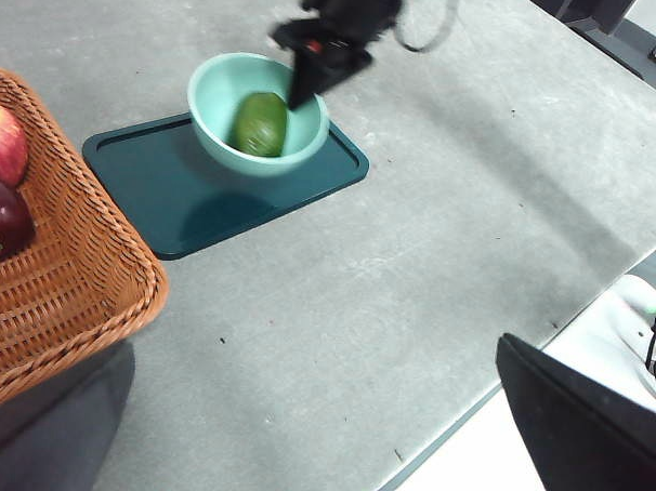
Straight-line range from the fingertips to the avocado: 14.2 in.
